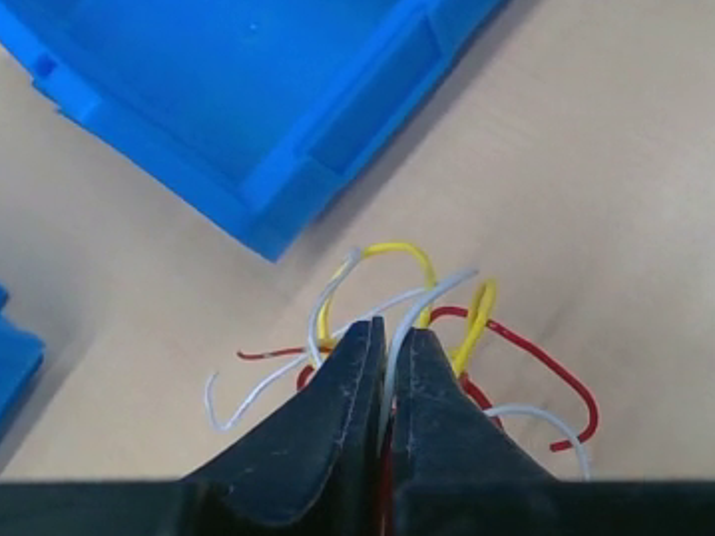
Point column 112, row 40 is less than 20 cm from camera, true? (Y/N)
N

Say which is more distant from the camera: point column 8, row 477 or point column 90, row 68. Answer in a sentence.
From the camera's viewpoint, the farther of point column 8, row 477 and point column 90, row 68 is point column 8, row 477.

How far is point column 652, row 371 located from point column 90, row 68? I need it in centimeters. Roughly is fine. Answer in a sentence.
The 3D distance between point column 652, row 371 and point column 90, row 68 comes to 24 cm.

